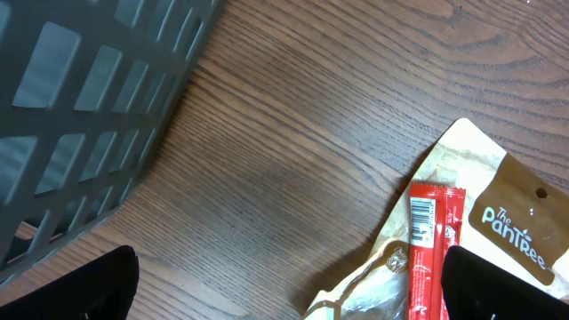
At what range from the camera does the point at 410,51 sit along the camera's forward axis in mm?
213

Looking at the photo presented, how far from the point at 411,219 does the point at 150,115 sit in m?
0.19

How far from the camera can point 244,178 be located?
231 millimetres

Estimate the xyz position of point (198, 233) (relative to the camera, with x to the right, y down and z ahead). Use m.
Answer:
(-0.072, 0.060, 0.238)

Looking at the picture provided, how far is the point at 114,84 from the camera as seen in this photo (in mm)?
126

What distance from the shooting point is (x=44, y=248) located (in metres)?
0.13

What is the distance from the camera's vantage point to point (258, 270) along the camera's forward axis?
0.24 metres

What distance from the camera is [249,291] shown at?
0.785ft

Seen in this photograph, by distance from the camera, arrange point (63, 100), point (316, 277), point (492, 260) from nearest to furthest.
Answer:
point (63, 100)
point (492, 260)
point (316, 277)

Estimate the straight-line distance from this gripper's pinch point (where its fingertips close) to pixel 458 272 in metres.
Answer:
0.05

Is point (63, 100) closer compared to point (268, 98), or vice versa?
point (63, 100)

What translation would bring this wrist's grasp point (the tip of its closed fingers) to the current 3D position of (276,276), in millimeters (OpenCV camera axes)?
(-6, 61, 141)

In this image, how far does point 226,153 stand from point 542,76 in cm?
24.1

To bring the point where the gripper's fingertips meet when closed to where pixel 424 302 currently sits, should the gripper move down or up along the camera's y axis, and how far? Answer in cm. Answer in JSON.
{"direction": "down", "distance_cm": 6.3}

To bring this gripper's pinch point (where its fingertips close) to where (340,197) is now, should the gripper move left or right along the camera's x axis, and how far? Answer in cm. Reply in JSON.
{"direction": "right", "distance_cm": 4.4}

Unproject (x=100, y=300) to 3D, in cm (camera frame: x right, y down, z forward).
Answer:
(-4.9, 3.7, 7.6)

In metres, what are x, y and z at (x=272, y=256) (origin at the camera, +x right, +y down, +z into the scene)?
(-0.011, 0.078, 0.235)

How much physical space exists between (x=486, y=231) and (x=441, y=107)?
0.09m

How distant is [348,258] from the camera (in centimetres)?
23.0

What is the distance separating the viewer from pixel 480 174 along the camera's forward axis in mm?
204

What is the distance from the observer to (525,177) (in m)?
0.21

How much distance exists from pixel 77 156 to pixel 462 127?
0.787 feet

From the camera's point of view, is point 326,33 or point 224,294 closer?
point 326,33

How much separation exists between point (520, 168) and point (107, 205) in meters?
0.29

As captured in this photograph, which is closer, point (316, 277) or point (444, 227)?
point (444, 227)

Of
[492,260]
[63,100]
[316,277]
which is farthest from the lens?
[316,277]

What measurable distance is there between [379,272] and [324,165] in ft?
0.29
